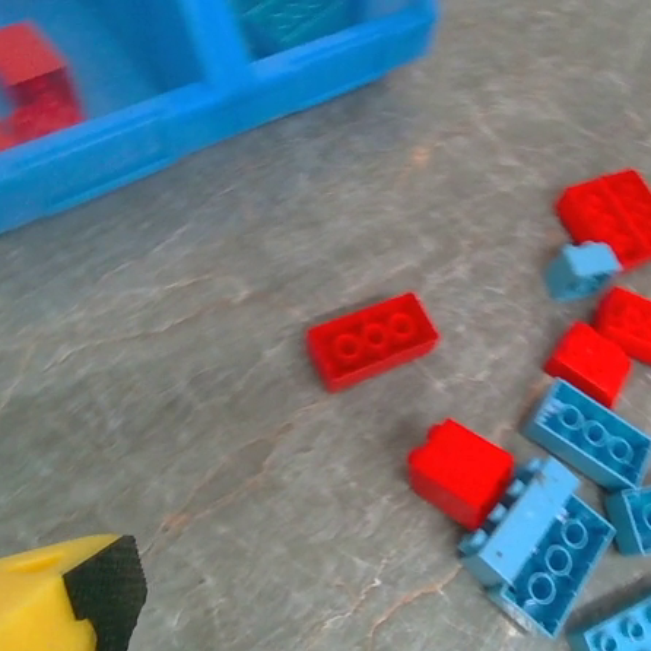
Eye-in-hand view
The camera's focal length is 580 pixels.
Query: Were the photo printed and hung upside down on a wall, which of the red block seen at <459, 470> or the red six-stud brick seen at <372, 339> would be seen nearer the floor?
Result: the red six-stud brick
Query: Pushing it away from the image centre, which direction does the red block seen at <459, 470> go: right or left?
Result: right
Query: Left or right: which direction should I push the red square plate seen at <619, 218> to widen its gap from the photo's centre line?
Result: right
